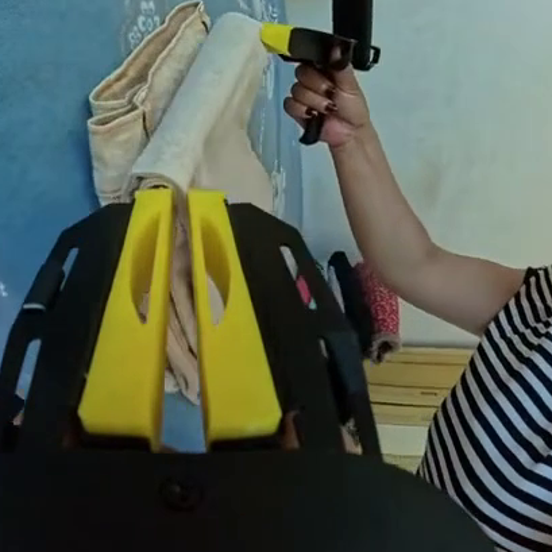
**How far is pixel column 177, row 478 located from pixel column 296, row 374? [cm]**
roughly 3.2 cm

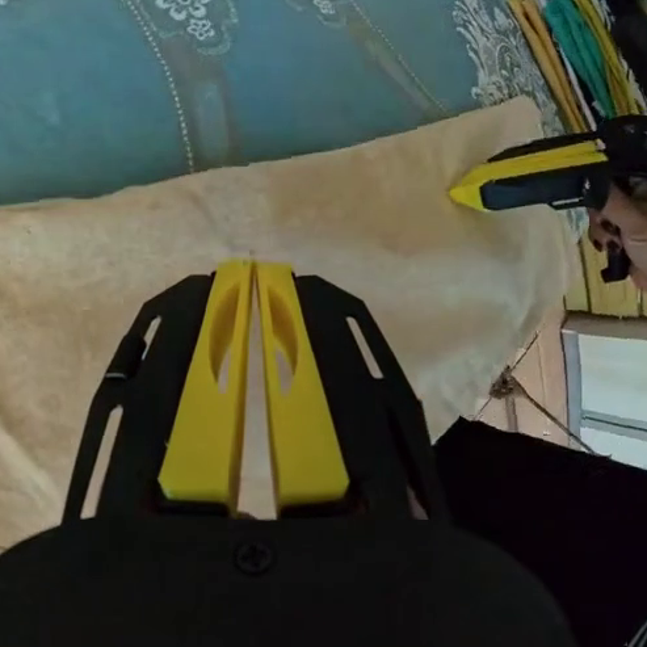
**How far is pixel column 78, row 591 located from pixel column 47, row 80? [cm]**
roughly 21.4 cm

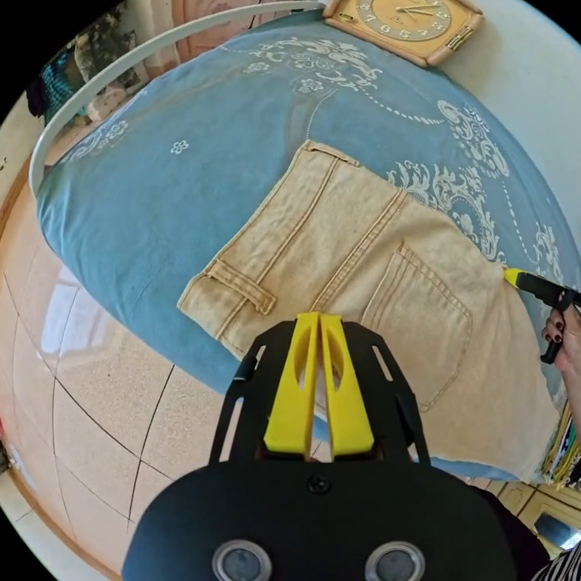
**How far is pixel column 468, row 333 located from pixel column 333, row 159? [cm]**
roughly 23.9 cm

